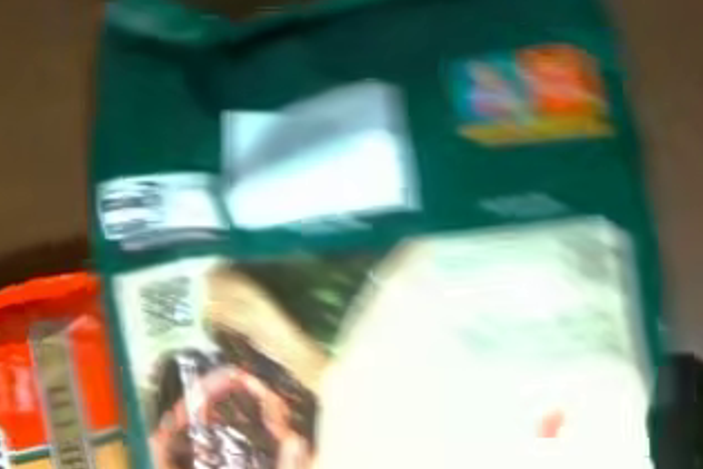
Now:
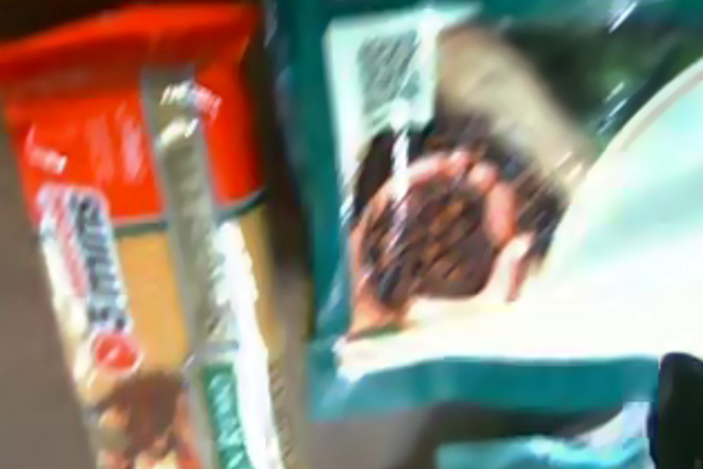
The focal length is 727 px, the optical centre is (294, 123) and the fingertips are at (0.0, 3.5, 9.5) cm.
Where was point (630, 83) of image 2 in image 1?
[336, 298]
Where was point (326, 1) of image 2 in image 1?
[113, 260]
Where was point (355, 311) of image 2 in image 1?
out of view
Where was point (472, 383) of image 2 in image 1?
out of view
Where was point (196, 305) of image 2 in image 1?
out of view
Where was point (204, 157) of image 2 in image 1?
[77, 392]
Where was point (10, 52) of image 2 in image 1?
out of view
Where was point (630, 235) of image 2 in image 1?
[372, 424]
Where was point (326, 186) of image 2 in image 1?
[131, 403]
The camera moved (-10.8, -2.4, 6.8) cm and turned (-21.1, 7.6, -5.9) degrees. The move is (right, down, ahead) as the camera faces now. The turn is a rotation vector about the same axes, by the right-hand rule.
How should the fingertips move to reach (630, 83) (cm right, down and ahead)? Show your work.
Match in image 1: (336, 298)
Lens distortion: small
With the camera's turn undone = (336, 298) rotated by (21.1, -7.6, 5.9) degrees = (234, 25)
Parallax in x = 234 - 630 = -396 px
Pixels from centre = 234 - 294 = -60 px
Depth = (focal length * move right - pixels from centre * move ahead) / parallax = (727 * (-10.8) - (-60) * 6.8) / (-396) = (-7851.6 - (-408)) / (-396) = -7443.6 / (-396) = 18.8 cm
Right of the camera = (x - centre x) * depth / focal length = (630 - 294) * 18.8 / 727 = 8.7 cm
Down from the camera = (y - centre y) * depth / focal length = (83 - 123) * 18.8 / 727 = -1.0 cm
Offset = (right, down, depth) - fingertips = (8.7, -1.0, 18.8) - (0.0, 3.5, 9.5) = (8.7, -4.5, 9.3) cm
Between the fingers? no
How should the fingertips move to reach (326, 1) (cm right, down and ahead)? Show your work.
Match in image 1: (113, 260)
Lens distortion: small
With the camera's turn undone = (113, 260) rotated by (21.1, -7.6, 5.9) degrees = (5, -36)
Parallax in x = 5 - 326 = -321 px
Pixels from centre = 5 - 294 = -289 px
Depth = (focal length * move right - pixels from centre * move ahead) / parallax = (727 * (-10.8) - (-289) * 6.8) / (-321) = (-7851.6 - (-1965.2)) / (-321) = -5886.4 / (-321) = 18.3 cm
Right of the camera = (x - centre x) * depth / focal length = (326 - 294) * 18.3 / 727 = 0.8 cm
Down from the camera = (y - centre y) * depth / focal length = (1 - 123) * 18.3 / 727 = -3.1 cm
Offset = (right, down, depth) - fingertips = (0.8, -3.1, 18.3) - (0.0, 3.5, 9.5) = (0.8, -6.6, 8.8) cm
Between the fingers? no
